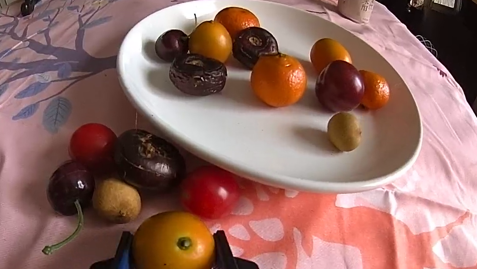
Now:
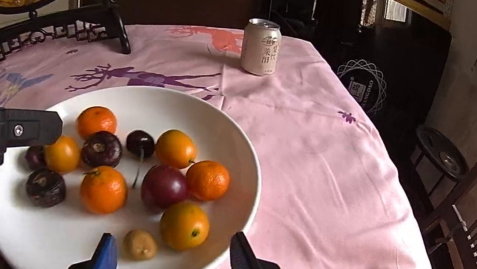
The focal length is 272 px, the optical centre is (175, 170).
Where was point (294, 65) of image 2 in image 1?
[381, 21]
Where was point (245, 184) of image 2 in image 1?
[399, 99]
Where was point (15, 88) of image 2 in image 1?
[103, 1]
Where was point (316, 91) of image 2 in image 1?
[408, 45]
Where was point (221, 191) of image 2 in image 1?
[386, 99]
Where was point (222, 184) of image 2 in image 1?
[387, 94]
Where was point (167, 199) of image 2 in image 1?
[351, 94]
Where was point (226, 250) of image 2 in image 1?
[417, 147]
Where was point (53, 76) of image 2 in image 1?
out of view
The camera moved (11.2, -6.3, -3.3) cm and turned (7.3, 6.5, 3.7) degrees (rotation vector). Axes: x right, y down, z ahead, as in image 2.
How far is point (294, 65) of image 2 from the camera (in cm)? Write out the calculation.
In image 1: (381, 21)
Lens distortion: too large to triangulate
Depth ≈ 46.4 cm
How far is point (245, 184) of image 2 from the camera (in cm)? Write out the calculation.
In image 1: (399, 99)
Lens distortion: too large to triangulate
Depth ≈ 23.0 cm
